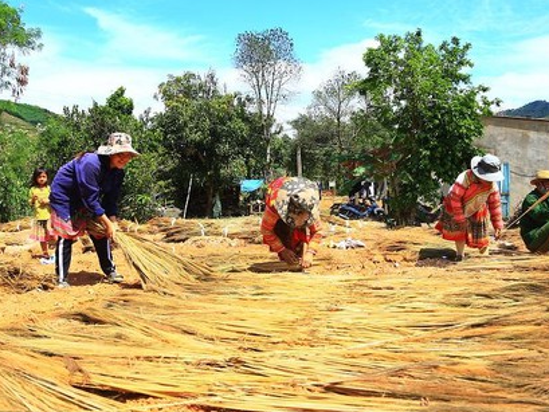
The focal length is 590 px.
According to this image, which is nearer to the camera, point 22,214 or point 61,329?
point 61,329

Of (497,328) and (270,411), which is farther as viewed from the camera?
(497,328)

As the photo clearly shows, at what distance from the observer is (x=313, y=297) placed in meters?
3.78

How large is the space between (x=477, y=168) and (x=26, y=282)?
4135mm

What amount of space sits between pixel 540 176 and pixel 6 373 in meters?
5.92

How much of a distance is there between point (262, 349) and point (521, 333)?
1.28 meters

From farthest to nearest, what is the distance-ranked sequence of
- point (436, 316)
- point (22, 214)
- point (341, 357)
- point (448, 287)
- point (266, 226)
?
1. point (22, 214)
2. point (266, 226)
3. point (448, 287)
4. point (436, 316)
5. point (341, 357)

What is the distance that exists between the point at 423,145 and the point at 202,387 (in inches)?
388

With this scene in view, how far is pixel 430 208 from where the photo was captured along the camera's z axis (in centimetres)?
1331

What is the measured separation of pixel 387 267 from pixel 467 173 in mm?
1201

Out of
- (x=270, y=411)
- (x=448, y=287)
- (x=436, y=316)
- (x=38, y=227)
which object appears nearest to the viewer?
(x=270, y=411)

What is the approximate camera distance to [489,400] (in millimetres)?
2144

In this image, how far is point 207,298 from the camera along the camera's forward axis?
3791mm

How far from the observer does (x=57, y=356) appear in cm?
258

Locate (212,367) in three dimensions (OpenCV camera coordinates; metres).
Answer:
(-0.27, 0.70, 2.55)

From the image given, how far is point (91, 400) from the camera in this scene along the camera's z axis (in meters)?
2.14

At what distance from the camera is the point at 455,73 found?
11.6 meters

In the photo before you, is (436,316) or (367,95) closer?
(436,316)

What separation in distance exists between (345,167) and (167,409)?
10.6m

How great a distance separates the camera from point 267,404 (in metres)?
2.17

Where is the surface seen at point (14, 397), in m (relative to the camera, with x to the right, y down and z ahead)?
(-0.93, 0.69, 2.06)

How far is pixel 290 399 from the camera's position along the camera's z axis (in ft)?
7.27

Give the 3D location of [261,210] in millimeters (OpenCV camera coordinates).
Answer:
(-511, 152, 22093)
